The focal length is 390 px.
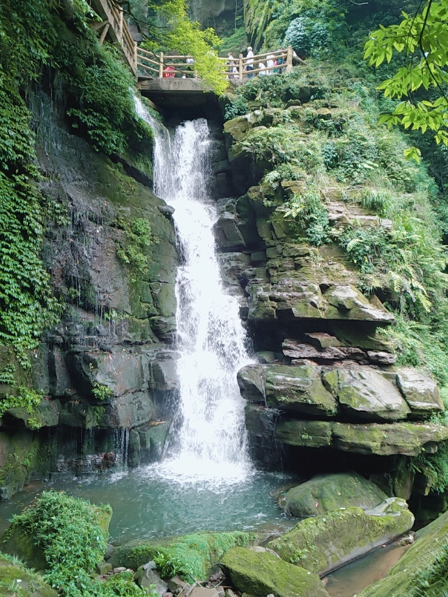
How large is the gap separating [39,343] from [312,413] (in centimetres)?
593

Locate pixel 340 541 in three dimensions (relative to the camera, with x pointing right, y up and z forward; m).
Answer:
(1.61, -3.34, 5.53)

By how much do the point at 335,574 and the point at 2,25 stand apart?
1178 cm

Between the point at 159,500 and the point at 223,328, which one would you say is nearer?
the point at 159,500

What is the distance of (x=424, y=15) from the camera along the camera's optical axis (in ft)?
8.34

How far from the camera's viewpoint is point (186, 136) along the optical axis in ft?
53.6

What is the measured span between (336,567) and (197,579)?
2091 mm

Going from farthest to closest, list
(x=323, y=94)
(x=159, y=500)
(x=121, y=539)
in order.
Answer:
(x=323, y=94), (x=159, y=500), (x=121, y=539)

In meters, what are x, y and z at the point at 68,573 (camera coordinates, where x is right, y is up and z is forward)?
(-1.49, -2.63, 3.87)

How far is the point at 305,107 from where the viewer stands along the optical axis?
1474cm

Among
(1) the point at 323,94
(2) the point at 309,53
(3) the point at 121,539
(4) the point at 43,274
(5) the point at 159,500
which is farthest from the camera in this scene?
(2) the point at 309,53

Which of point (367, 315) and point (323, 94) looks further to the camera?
point (323, 94)

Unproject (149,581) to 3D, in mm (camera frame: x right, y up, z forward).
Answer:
(-770, -2904, 4148)

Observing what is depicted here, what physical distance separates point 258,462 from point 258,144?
9.34 meters

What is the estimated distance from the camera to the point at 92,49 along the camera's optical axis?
11317 mm

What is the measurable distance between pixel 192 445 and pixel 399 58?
58.5 ft

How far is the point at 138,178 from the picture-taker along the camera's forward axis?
12925 millimetres

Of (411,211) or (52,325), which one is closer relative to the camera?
(52,325)

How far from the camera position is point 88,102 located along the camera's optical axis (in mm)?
11116

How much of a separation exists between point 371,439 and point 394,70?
637 inches

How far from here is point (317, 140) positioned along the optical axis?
13.1 m

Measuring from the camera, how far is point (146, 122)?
45.9ft

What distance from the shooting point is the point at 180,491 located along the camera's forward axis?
770 cm
